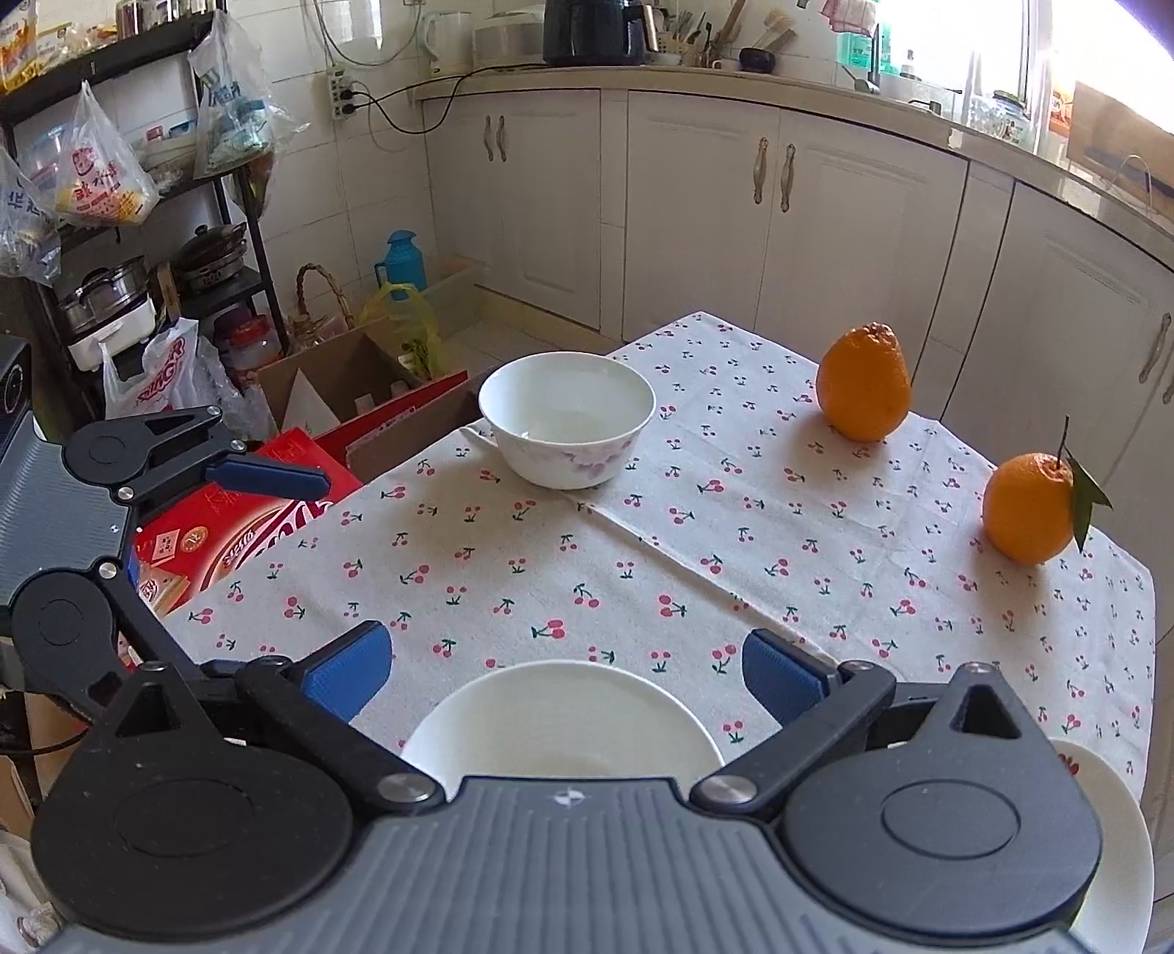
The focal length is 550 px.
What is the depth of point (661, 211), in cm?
111.1
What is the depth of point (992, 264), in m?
0.66
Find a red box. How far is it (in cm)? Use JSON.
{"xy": [193, 544], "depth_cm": 51.2}
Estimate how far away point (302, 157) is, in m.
1.25
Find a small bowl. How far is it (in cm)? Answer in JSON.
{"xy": [569, 415], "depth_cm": 38.9}
